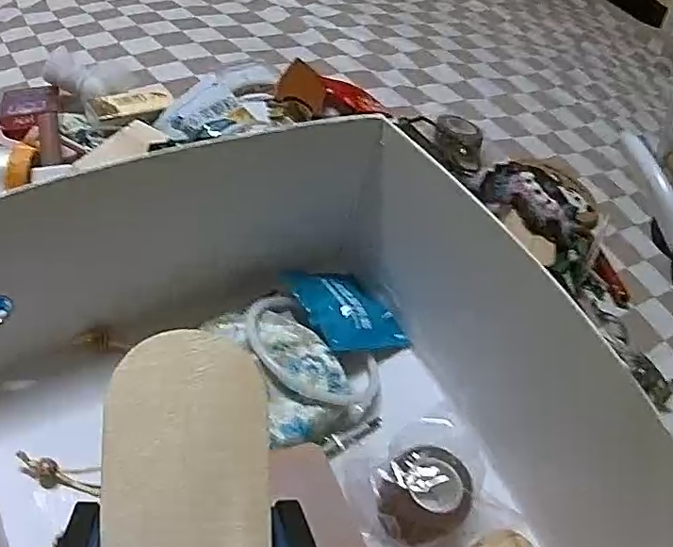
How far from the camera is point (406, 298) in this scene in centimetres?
33.3

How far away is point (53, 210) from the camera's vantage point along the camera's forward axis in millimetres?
233

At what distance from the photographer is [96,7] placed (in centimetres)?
64.0

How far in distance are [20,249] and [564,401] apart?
0.846ft

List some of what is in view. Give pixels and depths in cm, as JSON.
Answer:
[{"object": "white open box", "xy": [547, 329], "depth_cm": 24.8}, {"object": "blue packet", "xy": [344, 313], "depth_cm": 32.3}, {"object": "tape roll", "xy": [424, 485], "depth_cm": 25.3}]

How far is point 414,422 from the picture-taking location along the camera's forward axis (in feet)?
0.991

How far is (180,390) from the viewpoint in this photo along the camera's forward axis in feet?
0.367

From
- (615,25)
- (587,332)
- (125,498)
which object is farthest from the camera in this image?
(615,25)

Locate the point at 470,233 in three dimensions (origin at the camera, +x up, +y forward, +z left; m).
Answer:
(0.021, 0.278, -0.066)

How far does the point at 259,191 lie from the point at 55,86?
0.295 m

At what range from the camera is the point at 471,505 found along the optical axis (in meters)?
0.259

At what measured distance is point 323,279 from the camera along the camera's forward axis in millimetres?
340

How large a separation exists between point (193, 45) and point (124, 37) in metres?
0.082

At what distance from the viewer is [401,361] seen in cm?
33.0

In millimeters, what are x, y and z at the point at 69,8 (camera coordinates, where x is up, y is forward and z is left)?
(355, 630, 314)

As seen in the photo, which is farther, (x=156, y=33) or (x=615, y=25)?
(x=615, y=25)

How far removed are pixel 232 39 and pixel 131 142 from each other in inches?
11.42

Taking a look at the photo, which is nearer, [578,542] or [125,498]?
[125,498]
